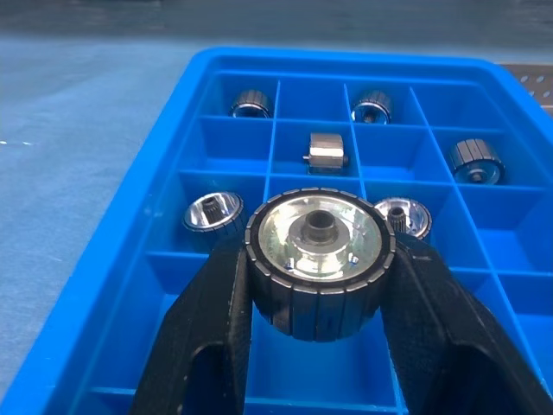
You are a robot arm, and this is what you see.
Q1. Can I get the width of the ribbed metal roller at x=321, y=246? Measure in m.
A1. 0.034

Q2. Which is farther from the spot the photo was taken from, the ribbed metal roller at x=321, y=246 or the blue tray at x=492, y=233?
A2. blue tray

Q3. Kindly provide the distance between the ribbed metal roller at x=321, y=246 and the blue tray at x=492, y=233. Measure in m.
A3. 0.161

